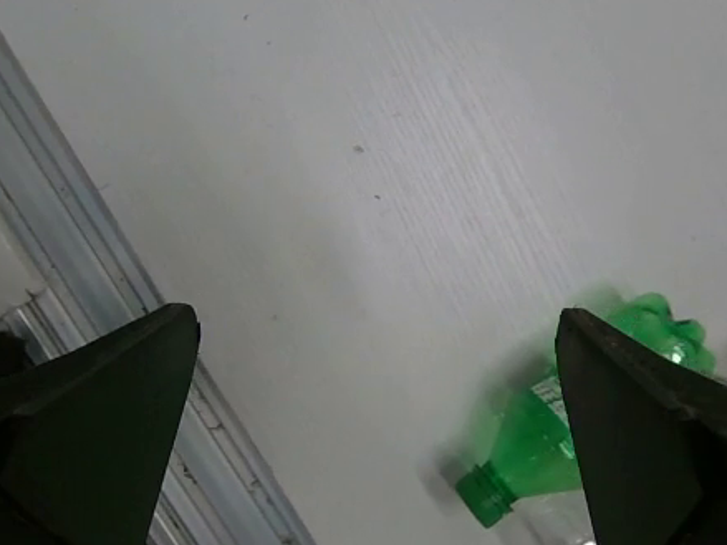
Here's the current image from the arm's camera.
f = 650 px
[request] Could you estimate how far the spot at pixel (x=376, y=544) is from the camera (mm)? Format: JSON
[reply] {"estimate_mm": 386}
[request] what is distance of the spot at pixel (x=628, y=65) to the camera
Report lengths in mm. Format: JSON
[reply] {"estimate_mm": 379}
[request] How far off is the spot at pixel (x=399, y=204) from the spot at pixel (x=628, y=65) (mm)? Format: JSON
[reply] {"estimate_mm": 164}
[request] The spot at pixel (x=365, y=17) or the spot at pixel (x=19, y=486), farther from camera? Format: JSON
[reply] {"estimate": "spot at pixel (x=365, y=17)"}
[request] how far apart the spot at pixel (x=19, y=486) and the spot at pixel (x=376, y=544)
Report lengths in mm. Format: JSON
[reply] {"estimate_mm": 333}
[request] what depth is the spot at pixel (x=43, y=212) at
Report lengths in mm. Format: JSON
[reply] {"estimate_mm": 355}
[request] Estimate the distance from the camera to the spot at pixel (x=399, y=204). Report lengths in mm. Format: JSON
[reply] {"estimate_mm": 369}
